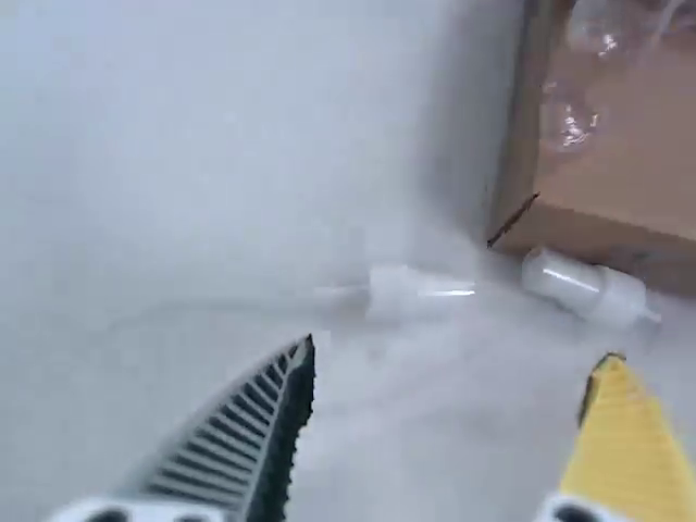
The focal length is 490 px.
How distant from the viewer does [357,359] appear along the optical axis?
19.4 centimetres

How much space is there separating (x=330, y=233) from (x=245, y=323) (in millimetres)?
51

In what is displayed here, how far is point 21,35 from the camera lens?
9.19 inches

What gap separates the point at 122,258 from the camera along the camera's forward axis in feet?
0.670

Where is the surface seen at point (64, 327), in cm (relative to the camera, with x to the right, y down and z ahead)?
(-11.4, 2.6, 19.7)

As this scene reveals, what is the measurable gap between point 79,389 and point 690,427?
0.235 m

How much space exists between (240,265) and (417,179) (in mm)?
84

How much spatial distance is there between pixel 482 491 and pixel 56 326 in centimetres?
17.7

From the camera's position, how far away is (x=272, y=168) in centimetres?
21.4

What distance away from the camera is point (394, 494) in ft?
0.596

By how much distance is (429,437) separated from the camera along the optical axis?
187 mm

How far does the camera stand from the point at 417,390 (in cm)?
19.1

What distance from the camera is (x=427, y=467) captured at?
0.184 m

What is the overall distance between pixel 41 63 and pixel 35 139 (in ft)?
0.131

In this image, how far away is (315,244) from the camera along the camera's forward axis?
0.205m

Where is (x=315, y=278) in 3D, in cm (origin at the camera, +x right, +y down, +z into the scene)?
(-1.4, 0.7, 20.2)

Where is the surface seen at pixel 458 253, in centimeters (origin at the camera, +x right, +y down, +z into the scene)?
(4.5, -0.4, 20.4)

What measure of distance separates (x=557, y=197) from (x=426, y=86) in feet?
0.294
